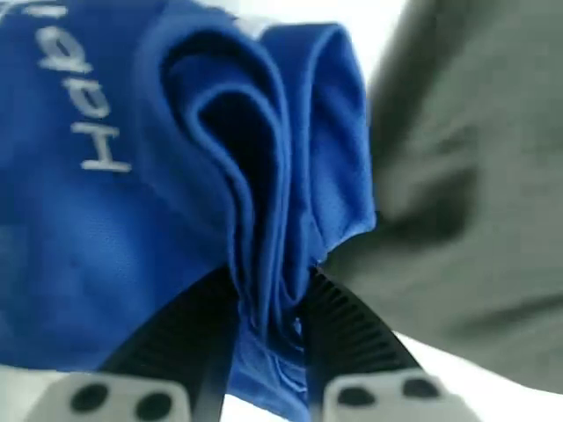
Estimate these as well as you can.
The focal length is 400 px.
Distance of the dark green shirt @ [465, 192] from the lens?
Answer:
Close to 16.1 cm.
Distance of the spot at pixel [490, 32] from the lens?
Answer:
Close to 14.5 cm.
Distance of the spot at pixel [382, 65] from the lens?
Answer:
Close to 16.2 cm.
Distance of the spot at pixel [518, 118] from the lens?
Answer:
Close to 15.6 cm.
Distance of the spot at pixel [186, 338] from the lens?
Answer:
Close to 9.3 cm.
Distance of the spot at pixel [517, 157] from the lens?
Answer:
Close to 16.0 cm.
